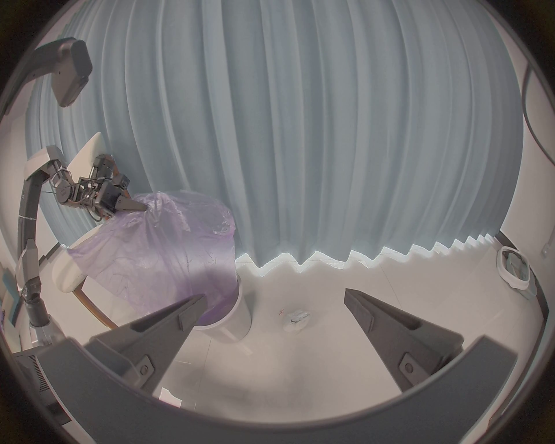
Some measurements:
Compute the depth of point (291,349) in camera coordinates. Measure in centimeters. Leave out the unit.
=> 41.7
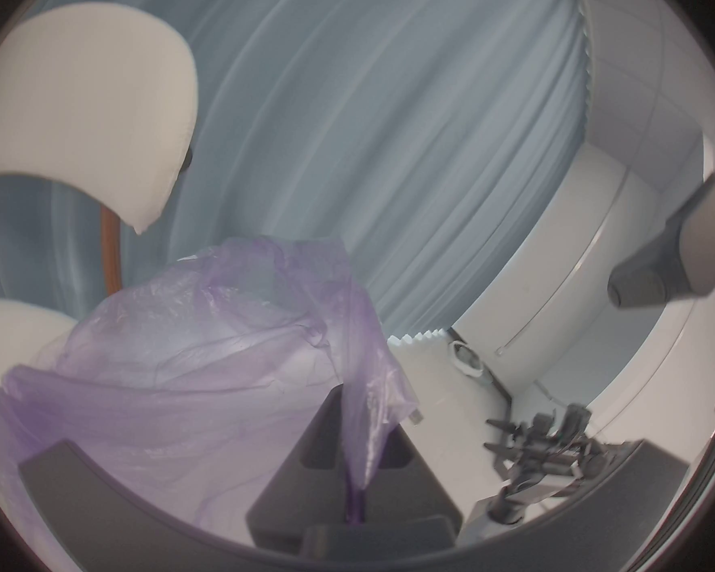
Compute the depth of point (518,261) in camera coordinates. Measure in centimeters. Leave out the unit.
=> 169.7
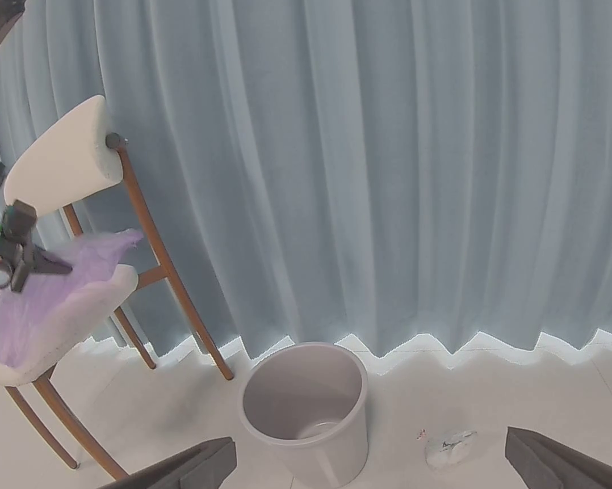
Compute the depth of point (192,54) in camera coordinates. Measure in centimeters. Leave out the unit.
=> 61.6
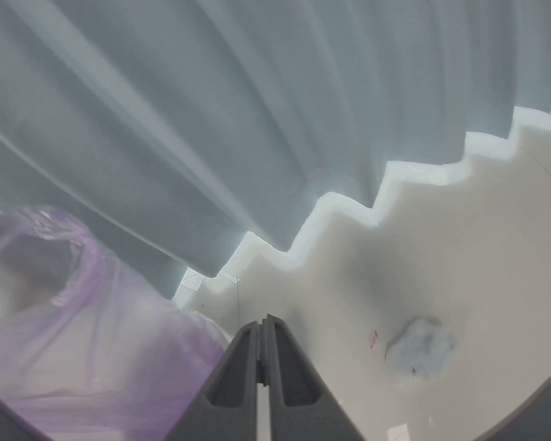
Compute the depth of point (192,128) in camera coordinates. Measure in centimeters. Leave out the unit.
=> 26.3
